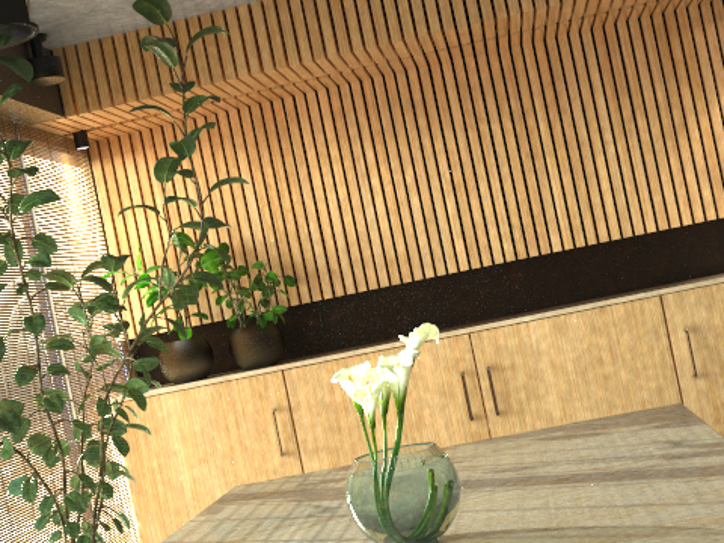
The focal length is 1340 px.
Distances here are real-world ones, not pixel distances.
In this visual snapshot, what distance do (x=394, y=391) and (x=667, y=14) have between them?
6.31 metres

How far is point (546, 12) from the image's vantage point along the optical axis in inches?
332

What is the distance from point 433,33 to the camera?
26.5 ft

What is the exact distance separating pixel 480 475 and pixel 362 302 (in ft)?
16.8

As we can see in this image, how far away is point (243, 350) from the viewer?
886cm

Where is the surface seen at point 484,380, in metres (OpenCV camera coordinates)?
(0.78, 0.70, 8.54)

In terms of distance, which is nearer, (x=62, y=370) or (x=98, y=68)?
(x=62, y=370)

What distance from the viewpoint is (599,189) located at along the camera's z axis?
9.26 m

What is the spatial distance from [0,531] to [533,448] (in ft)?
10.5

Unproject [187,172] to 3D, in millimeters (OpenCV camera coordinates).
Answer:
(-884, -501, 6783)

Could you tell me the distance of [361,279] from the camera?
9250 millimetres

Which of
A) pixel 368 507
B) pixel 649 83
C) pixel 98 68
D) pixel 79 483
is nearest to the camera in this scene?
pixel 368 507

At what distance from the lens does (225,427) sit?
874 centimetres

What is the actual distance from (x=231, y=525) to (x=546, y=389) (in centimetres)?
444

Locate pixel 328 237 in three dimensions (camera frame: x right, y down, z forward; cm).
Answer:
(-24, -23, 928)

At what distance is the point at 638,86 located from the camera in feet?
29.6

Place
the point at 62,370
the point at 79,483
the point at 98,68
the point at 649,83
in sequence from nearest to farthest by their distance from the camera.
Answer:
the point at 62,370, the point at 79,483, the point at 98,68, the point at 649,83

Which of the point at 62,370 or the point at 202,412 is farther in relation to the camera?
the point at 202,412

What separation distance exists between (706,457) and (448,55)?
18.2 feet

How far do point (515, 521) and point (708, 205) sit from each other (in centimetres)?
596

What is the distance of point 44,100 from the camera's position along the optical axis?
802cm

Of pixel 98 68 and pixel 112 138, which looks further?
pixel 112 138

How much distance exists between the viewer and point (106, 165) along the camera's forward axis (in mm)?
9455
